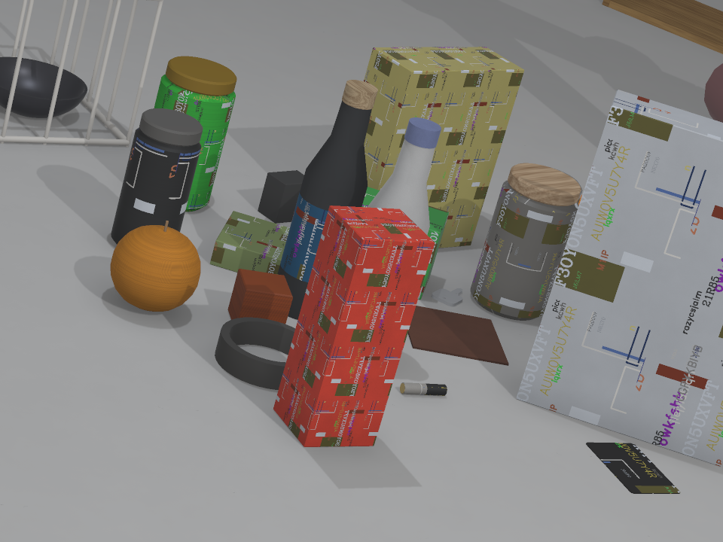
* **nearest pick (the tile at x=456, y=335, the box at x=352, y=326):** the box
* **nearer item, pixel x=184, y=50 vs the bottle at x=328, y=187:** the bottle at x=328, y=187
* **camera depth of pixel x=490, y=192:** 8 feet
* **real distance the box at x=352, y=326 to pixel x=587, y=284:** 1 foot
* **further back: pixel x=587, y=284 or pixel x=467, y=208:** pixel x=467, y=208
* **pixel x=643, y=315 distance to camera:** 7 feet
